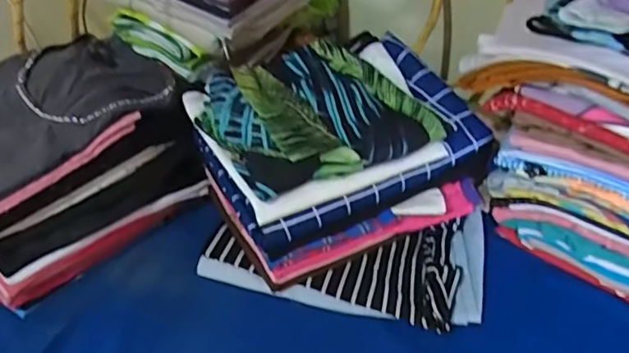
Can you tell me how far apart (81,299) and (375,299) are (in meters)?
0.324

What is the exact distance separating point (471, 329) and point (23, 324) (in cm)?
48.6

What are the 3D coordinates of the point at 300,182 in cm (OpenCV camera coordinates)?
(-1.4, 0.6, 55.9)

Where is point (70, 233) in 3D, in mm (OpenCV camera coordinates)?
(-272, 64, 613)

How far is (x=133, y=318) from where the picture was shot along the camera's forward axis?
58.7 centimetres

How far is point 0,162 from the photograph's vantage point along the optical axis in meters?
0.586

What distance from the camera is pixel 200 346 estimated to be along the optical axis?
581mm

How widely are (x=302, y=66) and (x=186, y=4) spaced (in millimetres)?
196

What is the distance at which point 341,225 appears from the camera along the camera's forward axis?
0.611m

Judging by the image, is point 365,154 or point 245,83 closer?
point 365,154

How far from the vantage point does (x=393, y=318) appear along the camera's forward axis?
0.601 meters

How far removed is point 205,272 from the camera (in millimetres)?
639

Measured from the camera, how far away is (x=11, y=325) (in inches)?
23.36

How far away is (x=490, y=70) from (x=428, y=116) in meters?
0.083

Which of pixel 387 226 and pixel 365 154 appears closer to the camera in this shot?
pixel 365 154

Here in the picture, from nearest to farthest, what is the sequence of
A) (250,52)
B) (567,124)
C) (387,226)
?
(567,124)
(387,226)
(250,52)

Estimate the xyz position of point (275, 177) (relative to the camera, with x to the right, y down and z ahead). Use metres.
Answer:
(-0.039, 0.001, 0.550)

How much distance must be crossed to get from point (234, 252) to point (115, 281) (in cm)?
13.6

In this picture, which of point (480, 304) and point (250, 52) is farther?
point (250, 52)

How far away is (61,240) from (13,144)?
11.7 cm

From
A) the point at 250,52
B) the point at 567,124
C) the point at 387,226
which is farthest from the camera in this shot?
the point at 250,52

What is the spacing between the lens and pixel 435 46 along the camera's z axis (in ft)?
3.094

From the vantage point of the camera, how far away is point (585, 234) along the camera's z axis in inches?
24.85
